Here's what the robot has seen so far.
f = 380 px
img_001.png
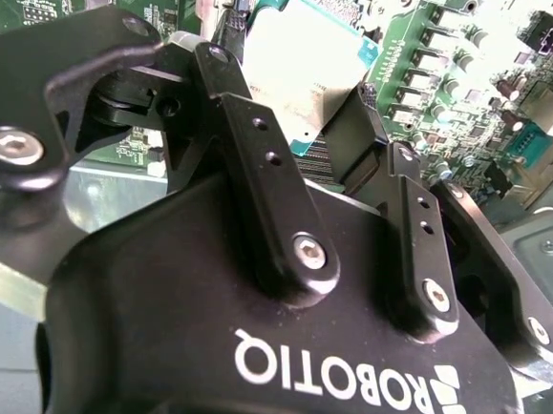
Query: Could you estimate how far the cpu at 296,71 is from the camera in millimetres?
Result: About 150 mm.
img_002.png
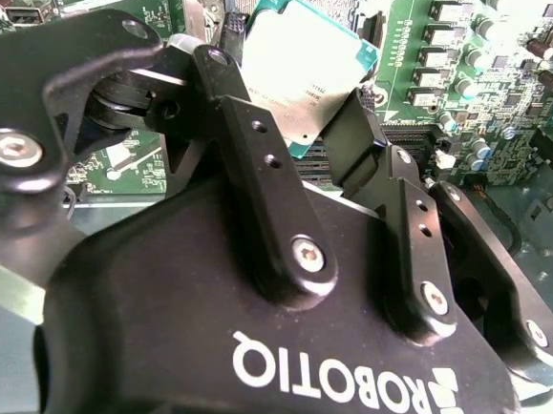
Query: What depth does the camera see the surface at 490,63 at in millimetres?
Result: About 186 mm.
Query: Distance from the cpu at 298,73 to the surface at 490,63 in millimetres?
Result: About 108 mm.
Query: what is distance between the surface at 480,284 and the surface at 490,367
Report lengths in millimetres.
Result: About 35 mm.
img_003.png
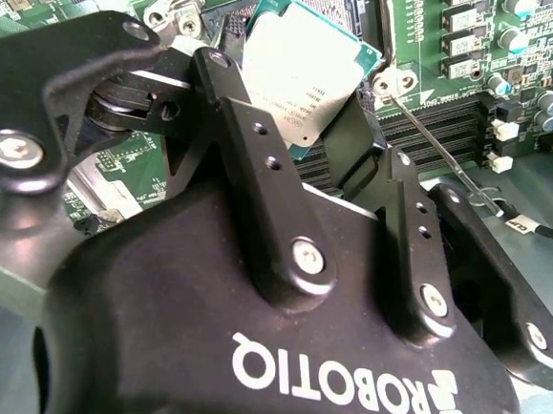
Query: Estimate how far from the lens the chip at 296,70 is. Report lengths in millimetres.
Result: About 143 mm.
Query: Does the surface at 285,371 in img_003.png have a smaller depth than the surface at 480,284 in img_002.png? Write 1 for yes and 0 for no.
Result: 1
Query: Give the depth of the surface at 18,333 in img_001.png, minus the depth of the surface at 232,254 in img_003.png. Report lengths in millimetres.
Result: 70 mm.
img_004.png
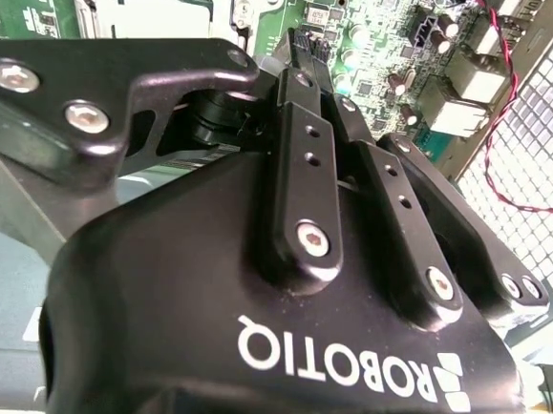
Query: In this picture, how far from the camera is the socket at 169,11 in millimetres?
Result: About 172 mm.
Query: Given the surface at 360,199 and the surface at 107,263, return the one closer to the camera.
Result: The surface at 107,263.
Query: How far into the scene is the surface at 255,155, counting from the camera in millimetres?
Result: About 96 mm.
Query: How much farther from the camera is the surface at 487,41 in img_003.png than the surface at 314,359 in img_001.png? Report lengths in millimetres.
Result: 97 mm.
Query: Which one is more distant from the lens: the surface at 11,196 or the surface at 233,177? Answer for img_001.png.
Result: The surface at 233,177.
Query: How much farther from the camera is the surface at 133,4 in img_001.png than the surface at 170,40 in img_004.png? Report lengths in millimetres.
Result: 60 mm.
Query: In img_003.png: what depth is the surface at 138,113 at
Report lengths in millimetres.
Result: About 117 mm.
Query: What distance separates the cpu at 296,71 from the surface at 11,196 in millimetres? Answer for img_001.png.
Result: About 115 mm.
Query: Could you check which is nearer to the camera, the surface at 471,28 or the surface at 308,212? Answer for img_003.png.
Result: The surface at 308,212.
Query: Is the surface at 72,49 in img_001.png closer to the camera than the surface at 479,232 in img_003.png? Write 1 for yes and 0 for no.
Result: 1
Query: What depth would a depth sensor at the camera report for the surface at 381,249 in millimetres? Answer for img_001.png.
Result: About 93 mm.
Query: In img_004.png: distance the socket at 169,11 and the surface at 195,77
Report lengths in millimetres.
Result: About 92 mm.
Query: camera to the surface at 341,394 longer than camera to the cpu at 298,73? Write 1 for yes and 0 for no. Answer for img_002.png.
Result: 0
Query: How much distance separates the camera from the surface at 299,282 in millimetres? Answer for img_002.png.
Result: About 65 mm.
